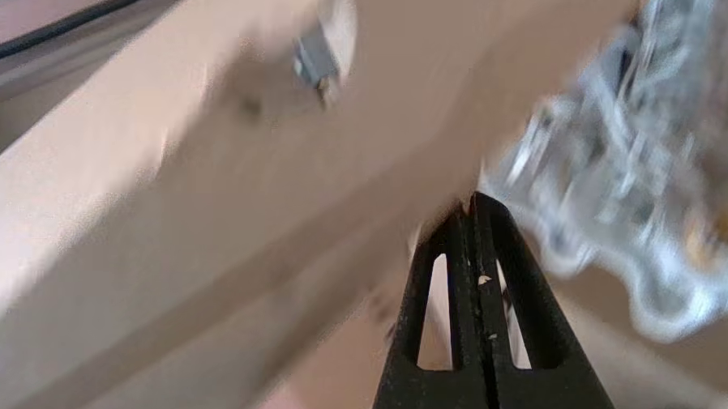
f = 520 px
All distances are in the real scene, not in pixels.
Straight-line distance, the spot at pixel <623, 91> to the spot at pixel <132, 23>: 31.3 inches.
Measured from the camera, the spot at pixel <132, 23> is 33.4 inches away.
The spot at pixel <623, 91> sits 10.0 inches from the camera.
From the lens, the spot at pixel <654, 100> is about 9.7 inches away.
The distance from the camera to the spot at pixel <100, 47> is 33.4 inches.
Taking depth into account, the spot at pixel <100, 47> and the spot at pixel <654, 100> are 32.7 inches apart.
